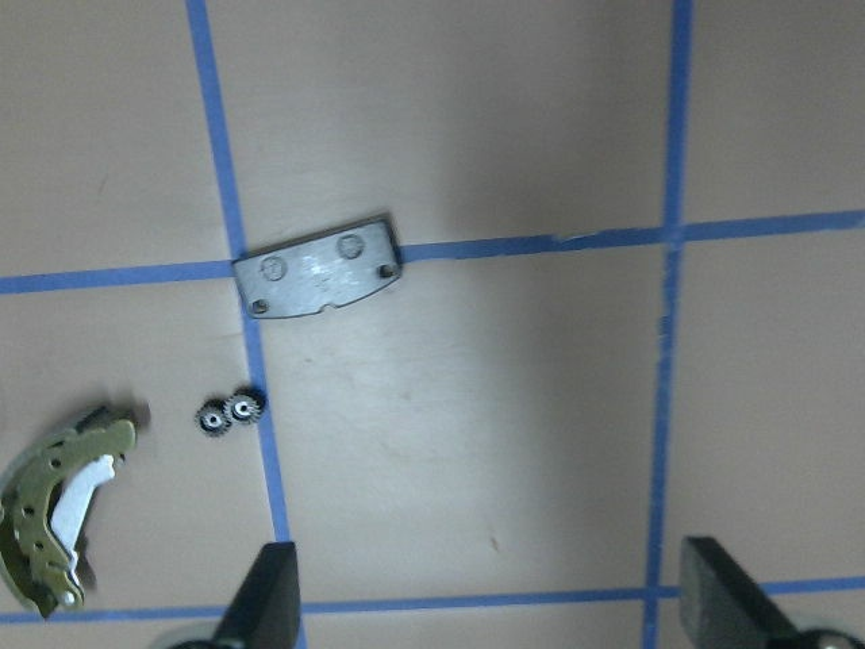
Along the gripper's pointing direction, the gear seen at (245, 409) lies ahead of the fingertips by 22 centimetres.
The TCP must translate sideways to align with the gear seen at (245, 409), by 13 centimetres left.
